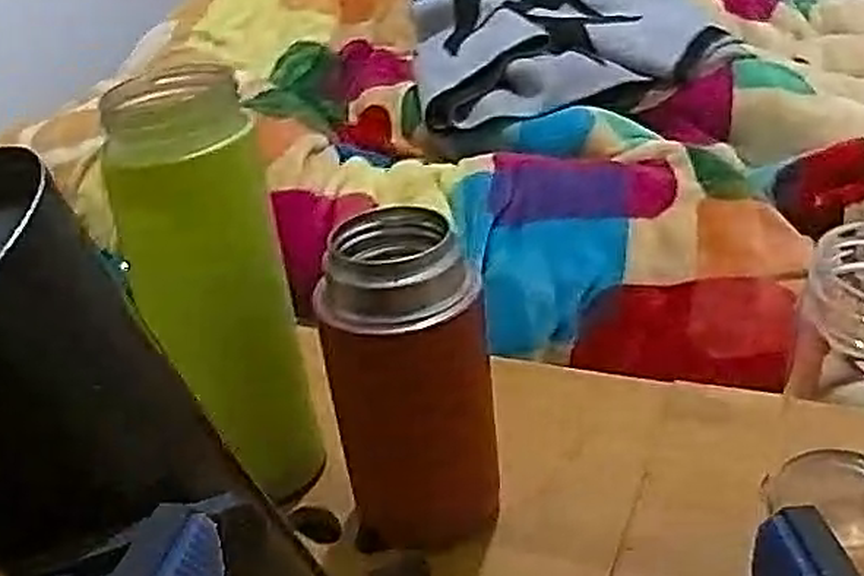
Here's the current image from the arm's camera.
[request] Measuring horizontal pixel position from the image's left edge, is the red-brown flask nearer to that edge than the green bottle near (177, 132)?
[reply] no
[request] Which border of the image, left or right, is farther from the green bottle near (177, 132)?
[reply] right
